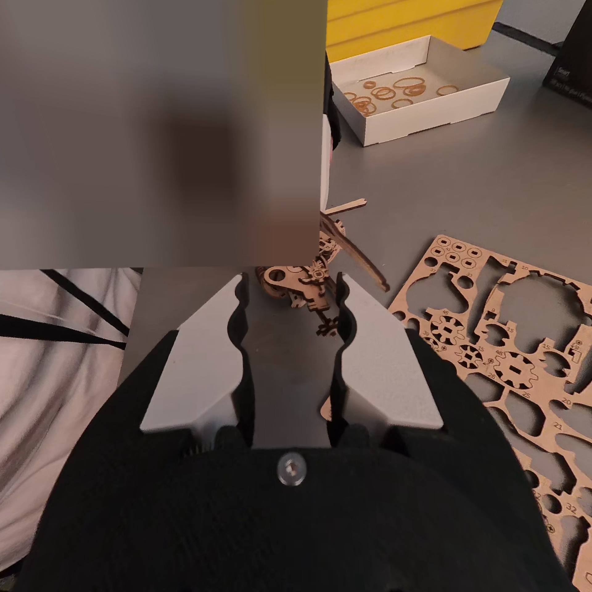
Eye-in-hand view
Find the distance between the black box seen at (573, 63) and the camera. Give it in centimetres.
~28.2 cm
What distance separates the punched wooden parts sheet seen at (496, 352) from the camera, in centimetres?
~16.3 cm
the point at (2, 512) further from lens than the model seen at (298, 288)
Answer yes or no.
Yes
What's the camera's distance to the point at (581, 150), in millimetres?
~250 mm
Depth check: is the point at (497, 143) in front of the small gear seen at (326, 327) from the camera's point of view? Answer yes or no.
No
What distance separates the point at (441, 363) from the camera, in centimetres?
~7.8 cm
